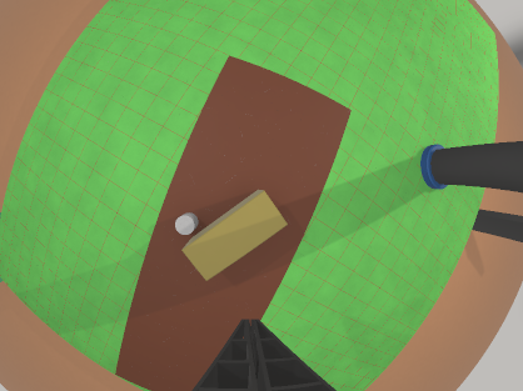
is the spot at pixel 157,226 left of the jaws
Yes
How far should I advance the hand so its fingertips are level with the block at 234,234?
Approx. 16.8 cm.
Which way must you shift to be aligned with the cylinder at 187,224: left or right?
It's left for the cylinder at 187,224.
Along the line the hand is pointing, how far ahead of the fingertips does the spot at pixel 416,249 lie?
23.8 cm or so.
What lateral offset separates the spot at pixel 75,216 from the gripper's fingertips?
I'd say 29.6 cm to the left.
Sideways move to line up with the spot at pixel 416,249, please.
Probably 35.7 cm to the right.
